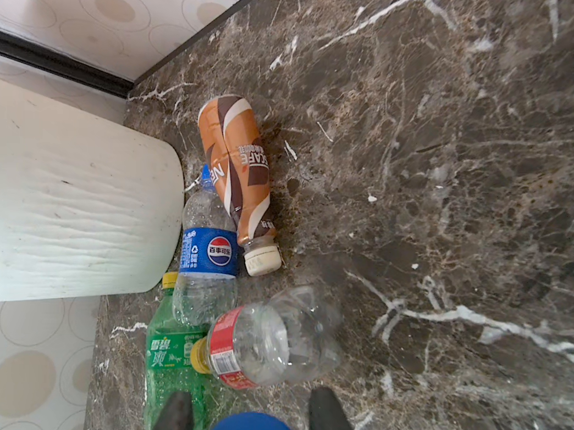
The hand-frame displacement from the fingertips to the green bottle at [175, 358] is 0.08 m left, 0.22 m down and 0.20 m forward.
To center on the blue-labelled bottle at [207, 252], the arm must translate left.
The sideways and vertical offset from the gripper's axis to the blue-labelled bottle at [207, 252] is 0.04 m left and 0.12 m down.
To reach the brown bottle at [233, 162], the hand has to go left.
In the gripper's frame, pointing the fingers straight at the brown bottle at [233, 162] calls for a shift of 0.01 m left and 0.04 m down.
